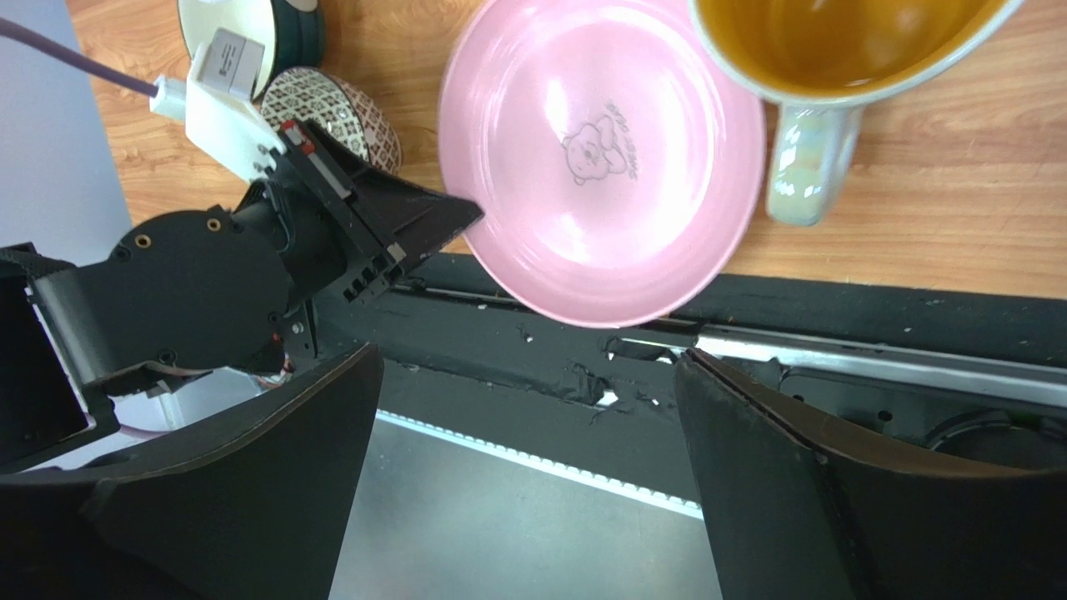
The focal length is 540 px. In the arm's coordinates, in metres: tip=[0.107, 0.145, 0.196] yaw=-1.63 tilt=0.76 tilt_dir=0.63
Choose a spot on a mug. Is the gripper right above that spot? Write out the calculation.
Mug: at (828, 55)
Spot straight below the gripper: (695, 242)
Offset right in the image ~ 0.051 m
Offset up in the image ~ 0.091 m
Image right, in the arm's axes = (cos(yaw), sin(yaw)) = (cos(-1.63), sin(-1.63)) = (-0.059, -0.998)
Image up, in the arm's axes = (-sin(yaw), cos(yaw)) = (0.998, -0.059)
Move = offset right * image right + offset up * image up = 0.051 * (-0.059, -0.998) + 0.091 * (0.998, -0.059) = (0.088, -0.056) m
New position = tip + move = (0.107, 0.145) + (0.088, -0.056) = (0.195, 0.089) m
Distance to move = sqrt(0.088**2 + (-0.056)**2) = 0.104 m
Lined up (within 0.02 m)? 0.104 >= 0.02, so no
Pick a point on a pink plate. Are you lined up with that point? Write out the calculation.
Pink plate: at (602, 132)
Spot straight below the gripper: (695, 242)
Offset right in the image ~ -0.061 m
Offset up in the image ~ 0.056 m
Image right, in the arm's axes = (cos(yaw), sin(yaw)) = (cos(-1.63), sin(-1.63)) = (-0.059, -0.998)
Image up, in the arm's axes = (-sin(yaw), cos(yaw)) = (0.998, -0.059)
Move = offset right * image right + offset up * image up = -0.061 * (-0.059, -0.998) + 0.056 * (0.998, -0.059) = (0.059, 0.058) m
New position = tip + move = (0.107, 0.145) + (0.059, 0.058) = (0.166, 0.203) m
Distance to move = sqrt(0.059**2 + 0.058**2) = 0.083 m
Lined up (within 0.02 m)? 0.083 >= 0.02, so no
